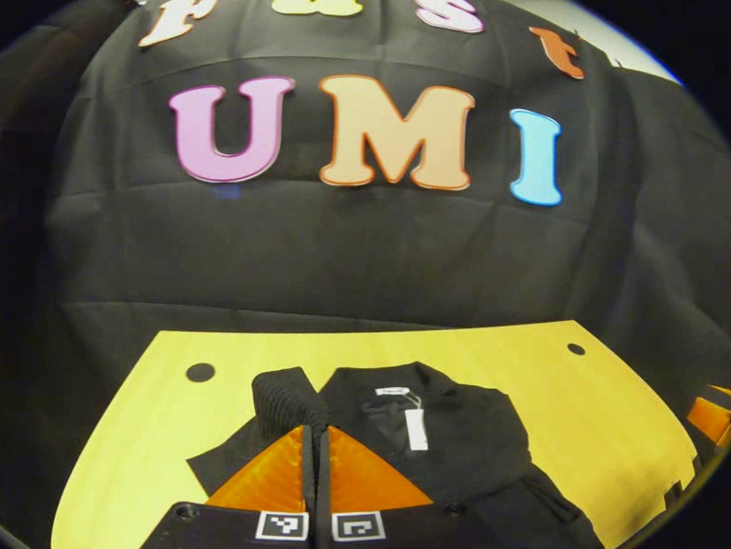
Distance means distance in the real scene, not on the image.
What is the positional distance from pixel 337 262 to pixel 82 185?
72.6 centimetres

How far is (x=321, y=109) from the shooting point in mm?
545

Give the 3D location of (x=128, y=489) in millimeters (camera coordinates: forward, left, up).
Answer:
(161, 249, -265)

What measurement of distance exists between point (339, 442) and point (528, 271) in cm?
76.5

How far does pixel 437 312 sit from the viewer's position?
29.05 inches

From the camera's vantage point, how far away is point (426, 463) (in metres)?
0.277

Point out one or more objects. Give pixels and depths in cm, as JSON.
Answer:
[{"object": "dark garment", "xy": [461, 438], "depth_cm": 31.4}]

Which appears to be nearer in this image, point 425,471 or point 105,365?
point 425,471

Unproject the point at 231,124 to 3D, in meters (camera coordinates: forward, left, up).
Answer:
(0.533, 0.275, 0.384)

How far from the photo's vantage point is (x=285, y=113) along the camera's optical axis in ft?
1.767

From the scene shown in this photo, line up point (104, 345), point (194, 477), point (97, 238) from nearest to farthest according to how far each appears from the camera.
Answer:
point (194, 477) → point (97, 238) → point (104, 345)

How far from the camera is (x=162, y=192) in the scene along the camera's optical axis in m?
0.548

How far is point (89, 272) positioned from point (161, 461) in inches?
26.18

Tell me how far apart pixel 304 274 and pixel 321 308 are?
0.103 m

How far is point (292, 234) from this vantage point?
631 millimetres

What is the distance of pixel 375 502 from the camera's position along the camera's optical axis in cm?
6.9

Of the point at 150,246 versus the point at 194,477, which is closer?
the point at 194,477

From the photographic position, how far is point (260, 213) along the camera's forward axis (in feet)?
1.986
